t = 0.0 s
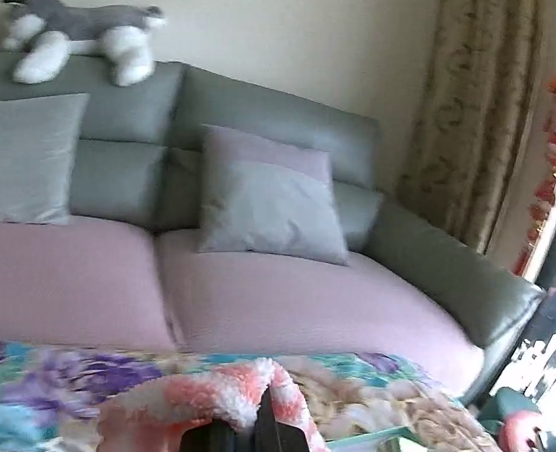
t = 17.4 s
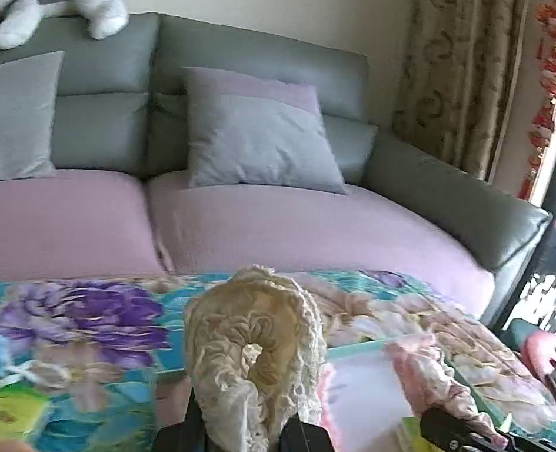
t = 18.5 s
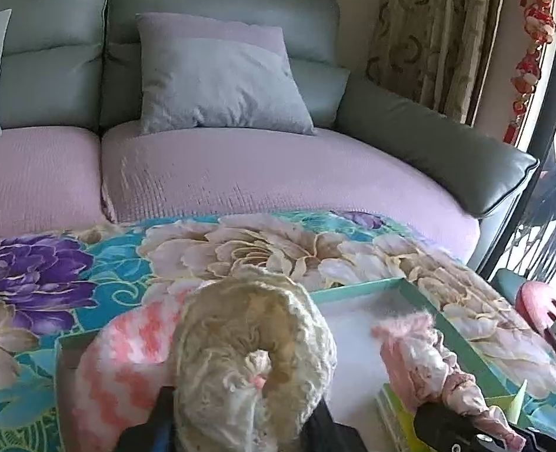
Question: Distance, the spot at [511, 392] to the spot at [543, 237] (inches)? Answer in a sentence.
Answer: The direct distance between the spot at [511, 392] and the spot at [543, 237] works out to 60.3 inches.

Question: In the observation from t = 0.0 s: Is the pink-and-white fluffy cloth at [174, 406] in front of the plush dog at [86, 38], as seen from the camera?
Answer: Yes

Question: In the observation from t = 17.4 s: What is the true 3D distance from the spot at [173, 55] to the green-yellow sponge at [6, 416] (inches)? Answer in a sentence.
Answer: Measured point to point, the spot at [173, 55] and the green-yellow sponge at [6, 416] are 41.8 inches apart.

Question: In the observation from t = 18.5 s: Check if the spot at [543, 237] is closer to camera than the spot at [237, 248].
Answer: No

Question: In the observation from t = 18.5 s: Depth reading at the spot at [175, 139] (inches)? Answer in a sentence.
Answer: As far as I can tell, the spot at [175, 139] is 26.1 inches from the camera.

